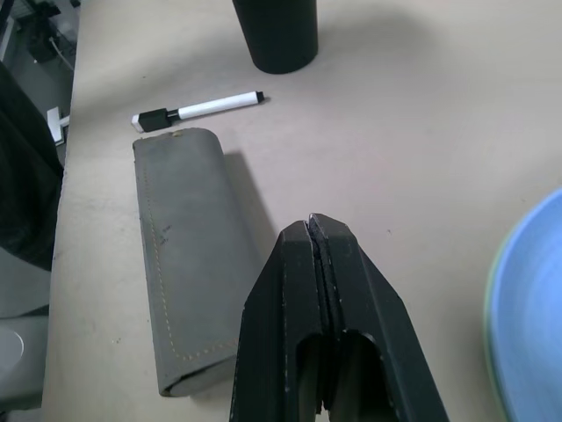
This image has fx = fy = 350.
**For the log: distance between point 296,224 and point 435,166?
[A] 31.5 cm [B] 15.1 cm**
[B]

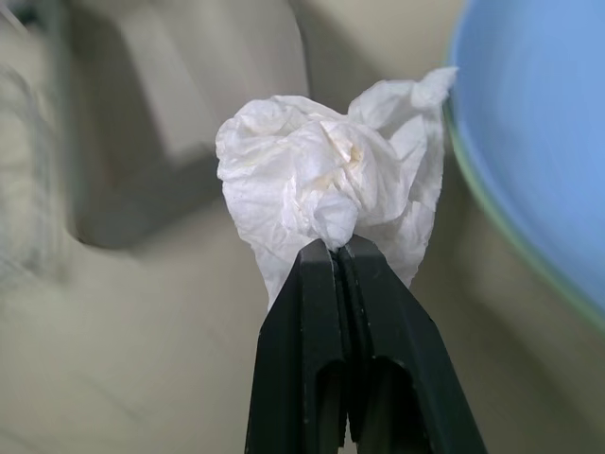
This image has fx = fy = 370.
**For the log: distance between point 388,315 and point 348,180?
[A] 1.3 cm [B] 2.4 cm [C] 0.7 cm [D] 4.3 cm**
[D]

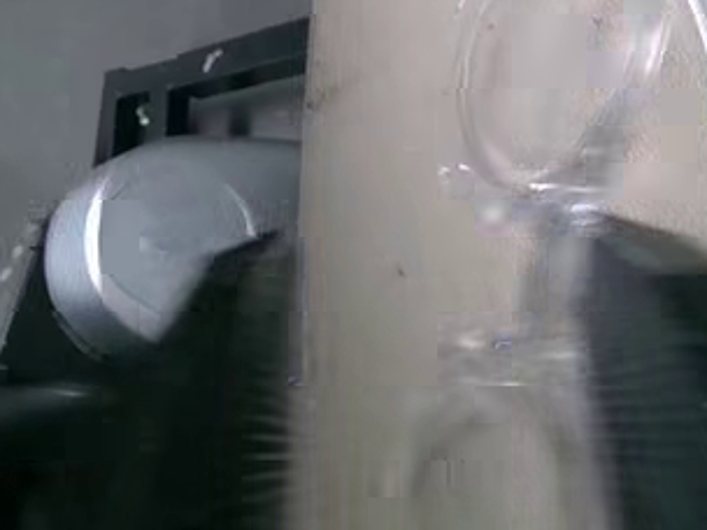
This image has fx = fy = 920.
**For the log: distance between point 459,414 and point 484,110?
[A] 2.7 cm [B] 4.2 cm**
[B]

